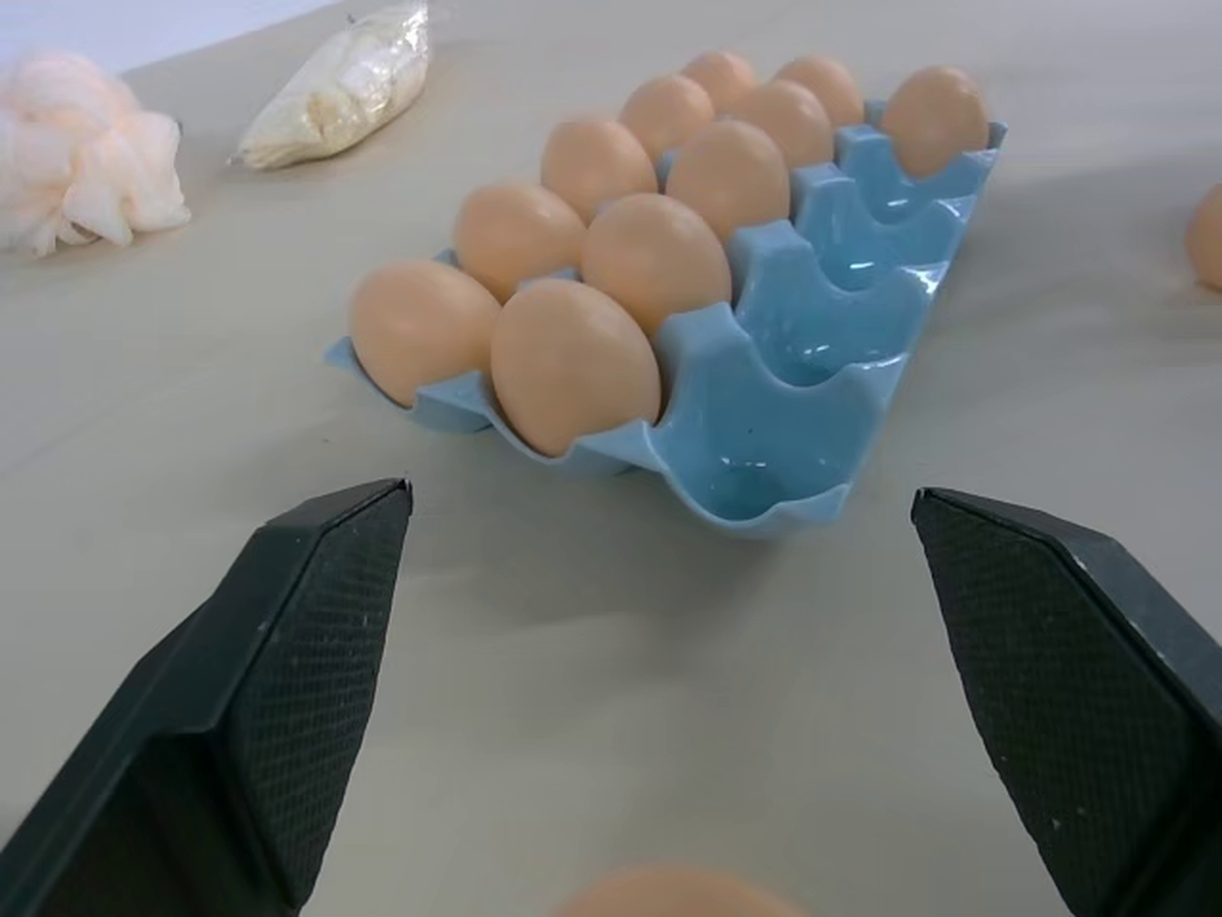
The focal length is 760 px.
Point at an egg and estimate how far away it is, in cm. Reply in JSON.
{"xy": [575, 363], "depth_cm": 17.4}
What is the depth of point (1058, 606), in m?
0.071
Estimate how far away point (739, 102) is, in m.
0.250
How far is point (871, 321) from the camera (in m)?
0.206
